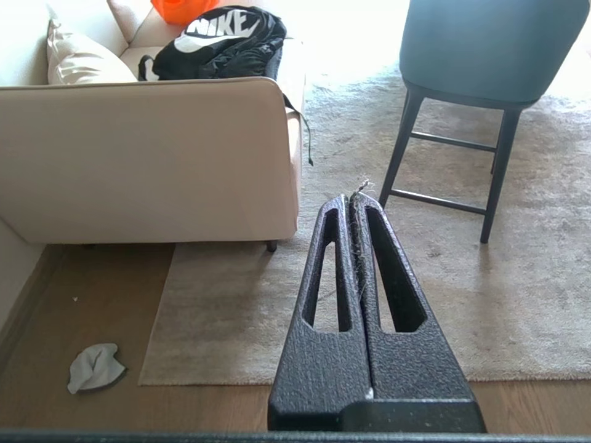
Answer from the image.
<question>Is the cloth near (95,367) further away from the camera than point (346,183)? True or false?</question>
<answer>False.</answer>
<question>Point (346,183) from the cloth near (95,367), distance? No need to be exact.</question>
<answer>About 102 cm.</answer>
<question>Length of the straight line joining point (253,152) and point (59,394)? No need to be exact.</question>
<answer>About 85 cm.</answer>
